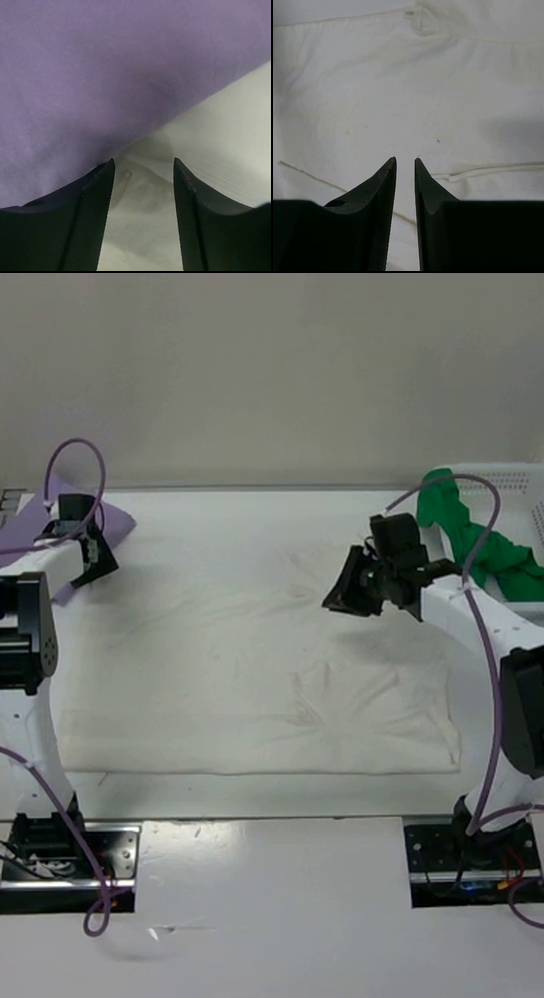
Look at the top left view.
how much deeper in the frame is the point at (174, 194) than the purple shirt at (83, 73)
Answer in centimeters. Leave out the unit.
Answer: 3.2
Looking at this photo, would you say the point at (47, 200) is nearer to the camera than the point at (244, 131)? Write 1 for yes and 0 for no.
Answer: 1
Estimate the distance from the camera to the point at (187, 57). Answer in centimeters. Leave out the unit.
Answer: 11.7
Camera-to-point at (145, 87) range? Answer in centimeters. Leave out the unit.
Answer: 11.7
The point at (15, 70) is how far from the camera? Answer in centimeters. Leave out the unit.
Answer: 11.5
Determine whether the point at (229, 149) is located at a distance greater than 23 centimetres from the camera. Write 1 for yes and 0 for no.
Answer: 0
Measure how far the point at (244, 131) and the purple shirt at (83, 73) are from each other. Answer in centimeters. Leave out the unit.
Answer: 10.9
